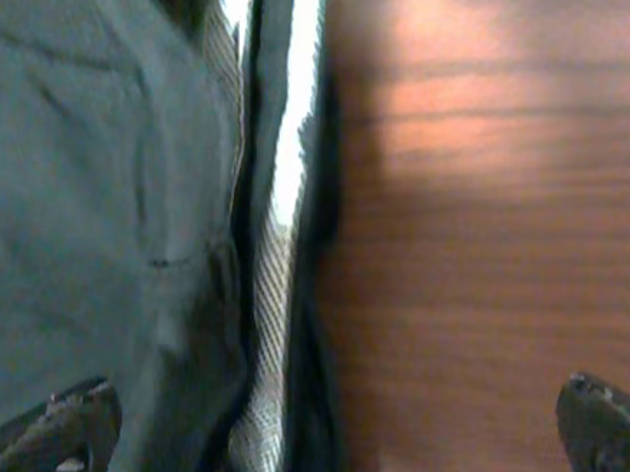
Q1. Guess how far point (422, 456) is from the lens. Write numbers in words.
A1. Five inches

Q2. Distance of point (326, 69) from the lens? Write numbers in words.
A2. Six inches

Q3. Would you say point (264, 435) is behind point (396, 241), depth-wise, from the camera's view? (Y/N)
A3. N

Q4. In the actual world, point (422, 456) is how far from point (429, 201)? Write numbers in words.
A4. Three inches

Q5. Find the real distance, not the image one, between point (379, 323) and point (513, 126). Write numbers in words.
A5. Three inches

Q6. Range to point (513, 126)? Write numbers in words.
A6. Five inches

